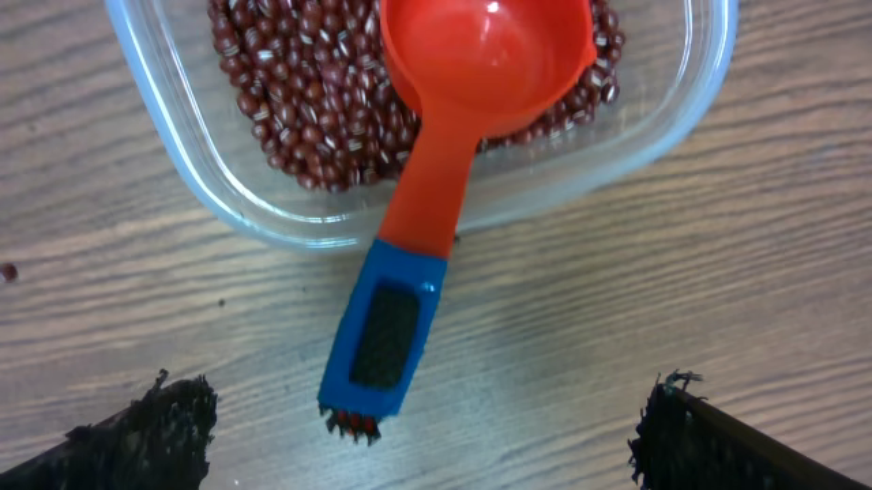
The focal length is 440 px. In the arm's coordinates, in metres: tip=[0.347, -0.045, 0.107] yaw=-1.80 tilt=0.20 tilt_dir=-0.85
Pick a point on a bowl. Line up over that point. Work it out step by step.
Bowl: pixel (534, 176)
Spot straight below the gripper: (421, 351)
Gap right in the image: about 0.035 m
Gap up in the image: about 0.044 m
Image right, in the arm's axes = (cos(yaw), sin(yaw)) = (cos(-1.80), sin(-1.80)) = (-0.227, -0.974)
Image up, in the arm's axes = (-sin(yaw), cos(yaw)) = (0.974, -0.227)
Move = gap right * image right + gap up * image up = 0.035 * (-0.227, -0.974) + 0.044 * (0.974, -0.227) = (0.035, -0.044) m
New position = tip + move = (0.347, -0.045) + (0.035, -0.044) = (0.382, -0.089) m
Length of the move = sqrt(0.035^2 + (-0.044)^2) = 0.056 m
Lined up to begin with (within 0.02 m)? 0.056 >= 0.02, so no
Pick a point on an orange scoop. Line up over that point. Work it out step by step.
Orange scoop: pixel (488, 56)
Spot straight below the gripper: (421, 351)
Gap right in the image: about 0.027 m
Gap up in the image: about 0.081 m
Image right, in the arm's axes = (cos(yaw), sin(yaw)) = (cos(-1.80), sin(-1.80)) = (-0.227, -0.974)
Image up, in the arm's axes = (-sin(yaw), cos(yaw)) = (0.974, -0.227)
Move = gap right * image right + gap up * image up = 0.027 * (-0.227, -0.974) + 0.081 * (0.974, -0.227) = (0.073, -0.045) m
New position = tip + move = (0.347, -0.045) + (0.073, -0.045) = (0.420, -0.090) m
Length of the move = sqrt(0.073^2 + (-0.045)^2) = 0.086 m
Lined up to begin with (within 0.02 m)? 0.086 >= 0.02, so no
